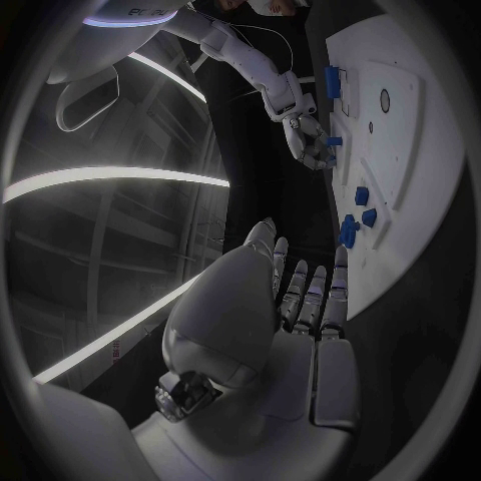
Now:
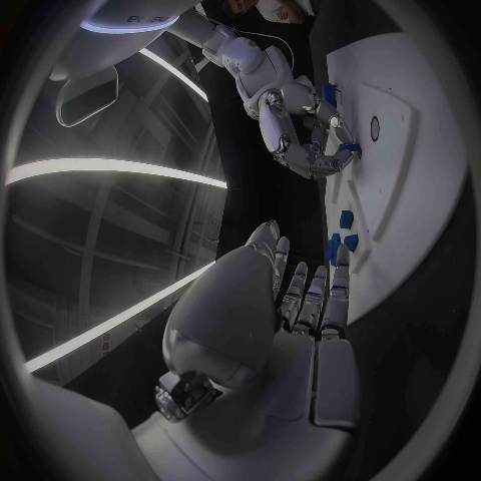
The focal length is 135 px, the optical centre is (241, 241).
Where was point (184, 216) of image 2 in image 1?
[188, 218]
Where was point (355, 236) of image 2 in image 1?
[373, 211]
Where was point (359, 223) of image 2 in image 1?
[376, 197]
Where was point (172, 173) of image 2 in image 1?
[174, 176]
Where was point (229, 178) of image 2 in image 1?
[232, 176]
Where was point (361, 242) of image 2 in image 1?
[380, 215]
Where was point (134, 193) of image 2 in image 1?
[137, 199]
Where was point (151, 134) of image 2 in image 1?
[151, 139]
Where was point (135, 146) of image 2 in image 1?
[135, 152]
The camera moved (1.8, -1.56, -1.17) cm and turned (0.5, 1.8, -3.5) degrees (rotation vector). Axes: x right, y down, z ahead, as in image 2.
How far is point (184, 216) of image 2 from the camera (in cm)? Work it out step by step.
In image 1: (188, 218)
Lens distortion: small
Corrected for the turn = (188, 218) rotated by (-0.5, -1.8, 3.5) degrees = (185, 216)
Shift in x = 185 − 184 = 1 px, too small to triangulate
Estimated depth ≈ 247.6 cm
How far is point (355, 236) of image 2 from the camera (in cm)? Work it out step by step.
In image 1: (373, 211)
Lens distortion: too large to triangulate
Estimated depth ≈ 13.9 cm
